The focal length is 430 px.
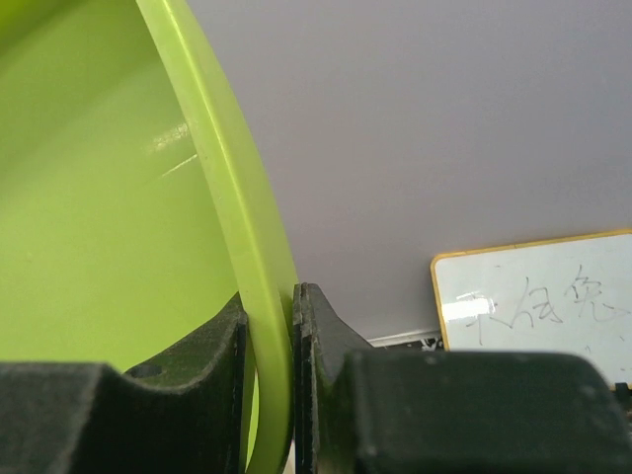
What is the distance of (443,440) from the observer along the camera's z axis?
30 mm

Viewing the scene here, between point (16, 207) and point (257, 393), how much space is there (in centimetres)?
20.4

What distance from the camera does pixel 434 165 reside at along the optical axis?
55.4cm

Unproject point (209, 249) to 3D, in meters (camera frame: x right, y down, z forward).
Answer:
(-0.048, 0.006, 0.190)

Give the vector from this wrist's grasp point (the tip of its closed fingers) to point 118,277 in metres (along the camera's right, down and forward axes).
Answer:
(-0.086, 0.002, 0.064)

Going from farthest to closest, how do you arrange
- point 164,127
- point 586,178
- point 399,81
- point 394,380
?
point 586,178 → point 399,81 → point 164,127 → point 394,380

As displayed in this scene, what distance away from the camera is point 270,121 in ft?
1.661

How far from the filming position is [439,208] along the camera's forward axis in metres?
0.597

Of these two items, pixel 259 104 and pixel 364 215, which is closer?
pixel 259 104

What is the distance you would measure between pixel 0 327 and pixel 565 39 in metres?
0.565

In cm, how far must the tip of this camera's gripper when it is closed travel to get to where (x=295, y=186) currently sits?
42.3

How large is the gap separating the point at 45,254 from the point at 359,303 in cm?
53.3

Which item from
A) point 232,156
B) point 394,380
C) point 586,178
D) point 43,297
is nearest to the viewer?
point 394,380

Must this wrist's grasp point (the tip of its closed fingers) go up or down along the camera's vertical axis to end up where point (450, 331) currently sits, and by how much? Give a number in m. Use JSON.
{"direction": "down", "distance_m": 0.118}

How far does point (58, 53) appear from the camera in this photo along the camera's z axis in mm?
221

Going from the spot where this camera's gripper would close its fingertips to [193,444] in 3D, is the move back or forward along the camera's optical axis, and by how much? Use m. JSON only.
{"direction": "back", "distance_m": 0.092}

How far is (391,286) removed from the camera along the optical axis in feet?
2.252

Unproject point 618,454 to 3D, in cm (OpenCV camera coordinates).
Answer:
(2.1, 1.5, 3.1)

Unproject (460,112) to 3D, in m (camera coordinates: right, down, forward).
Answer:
(0.169, -0.147, 0.509)

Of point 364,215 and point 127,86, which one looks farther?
point 364,215

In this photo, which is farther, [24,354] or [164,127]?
[24,354]

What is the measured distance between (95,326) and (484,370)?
0.753 ft

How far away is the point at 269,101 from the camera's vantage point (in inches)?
19.34

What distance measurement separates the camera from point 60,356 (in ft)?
0.751

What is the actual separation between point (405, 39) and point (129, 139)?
347mm

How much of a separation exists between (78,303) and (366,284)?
502mm

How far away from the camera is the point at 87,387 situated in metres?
0.032
